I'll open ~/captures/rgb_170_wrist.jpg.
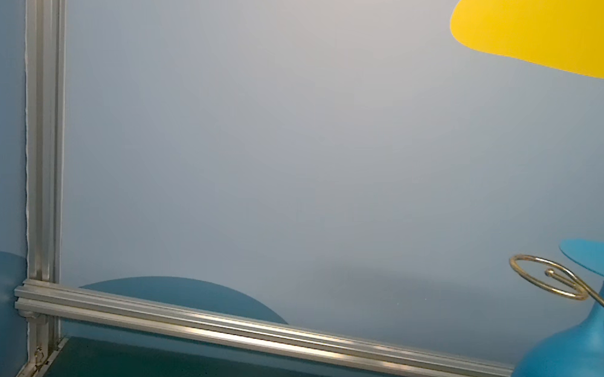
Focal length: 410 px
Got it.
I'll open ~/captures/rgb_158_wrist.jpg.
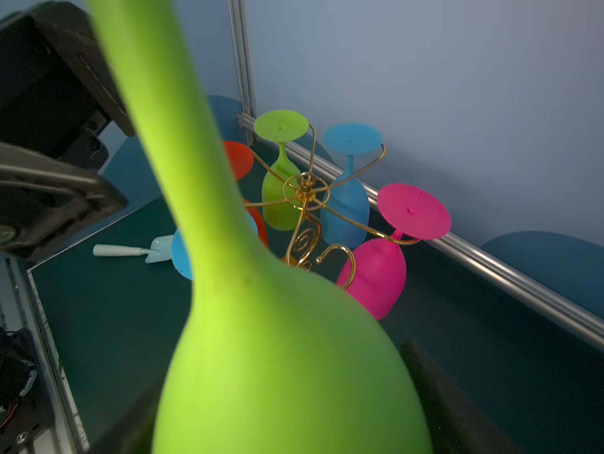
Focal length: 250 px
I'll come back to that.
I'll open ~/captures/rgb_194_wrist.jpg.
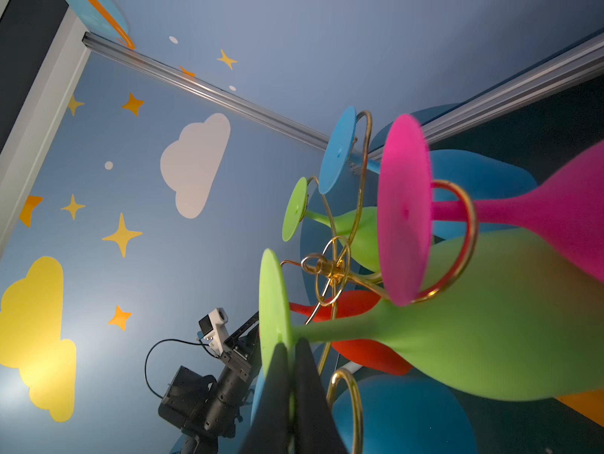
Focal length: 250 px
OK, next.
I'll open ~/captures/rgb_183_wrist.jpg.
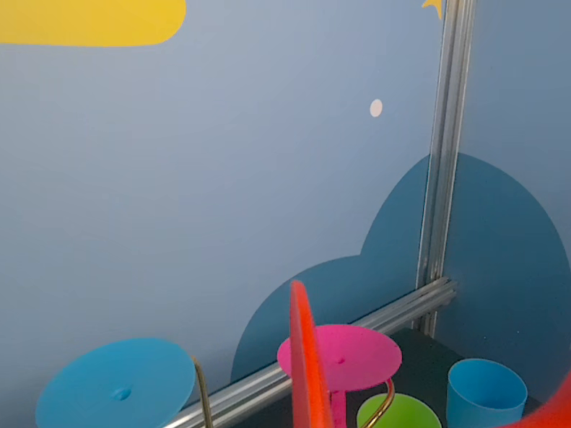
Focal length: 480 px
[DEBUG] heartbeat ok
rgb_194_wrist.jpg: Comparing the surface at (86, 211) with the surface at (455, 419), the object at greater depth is the surface at (86, 211).
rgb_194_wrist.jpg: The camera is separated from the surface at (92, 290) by 668 mm.
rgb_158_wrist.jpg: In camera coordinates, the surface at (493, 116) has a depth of 433 mm.
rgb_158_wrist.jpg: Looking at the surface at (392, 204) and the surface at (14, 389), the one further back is the surface at (14, 389).
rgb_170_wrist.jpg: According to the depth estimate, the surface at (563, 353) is 328 mm from the camera.
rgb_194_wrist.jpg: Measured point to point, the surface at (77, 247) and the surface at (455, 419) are 856 mm apart.
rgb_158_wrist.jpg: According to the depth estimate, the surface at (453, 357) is 500 mm from the camera.
